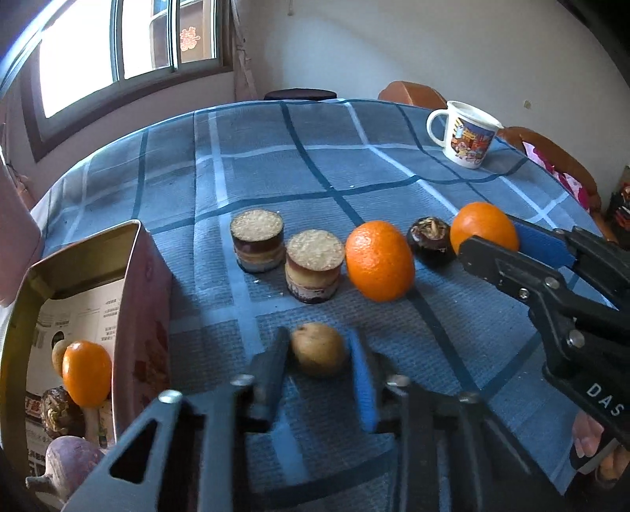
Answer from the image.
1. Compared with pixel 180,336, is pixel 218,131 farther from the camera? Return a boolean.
true
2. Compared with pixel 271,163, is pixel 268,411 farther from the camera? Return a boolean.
false
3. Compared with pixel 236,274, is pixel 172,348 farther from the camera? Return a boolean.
false
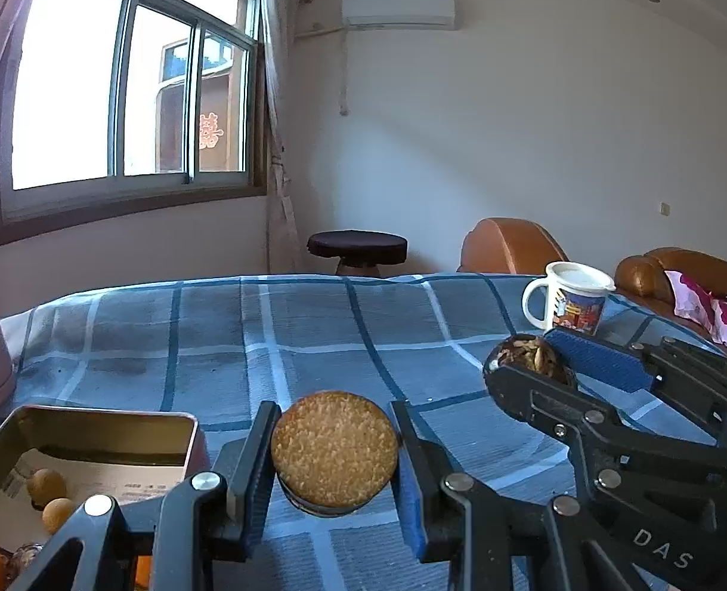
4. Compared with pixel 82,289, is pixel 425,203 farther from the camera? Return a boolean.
true
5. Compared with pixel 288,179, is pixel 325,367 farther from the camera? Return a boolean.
false
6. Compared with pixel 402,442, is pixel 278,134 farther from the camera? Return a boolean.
true
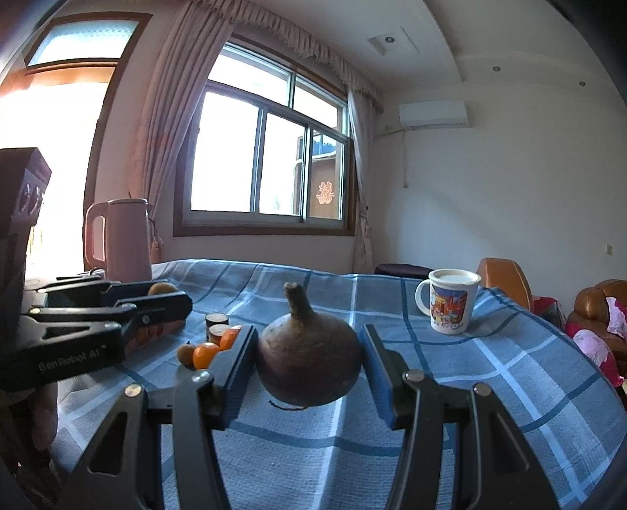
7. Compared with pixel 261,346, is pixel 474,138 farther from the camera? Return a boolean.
true
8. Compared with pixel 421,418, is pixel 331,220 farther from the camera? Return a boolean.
true
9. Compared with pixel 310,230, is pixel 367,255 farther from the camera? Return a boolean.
true
